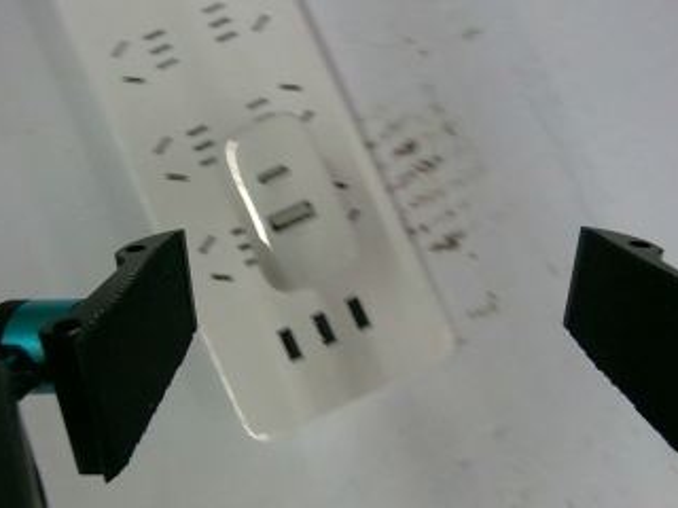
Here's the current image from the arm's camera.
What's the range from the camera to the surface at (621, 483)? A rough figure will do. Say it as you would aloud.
Two hundred two millimetres
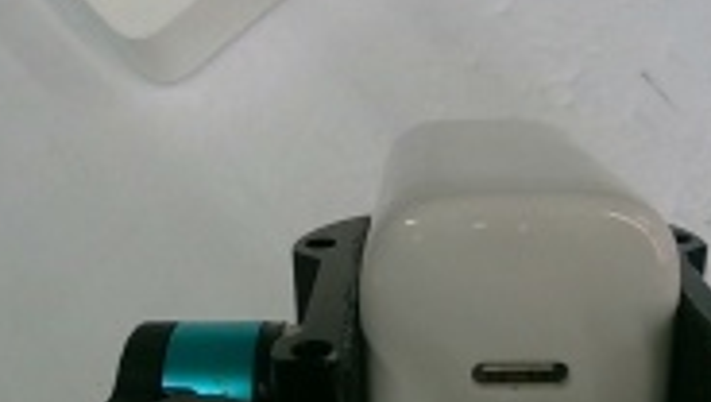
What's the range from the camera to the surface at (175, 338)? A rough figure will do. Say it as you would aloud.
Ninety-one millimetres
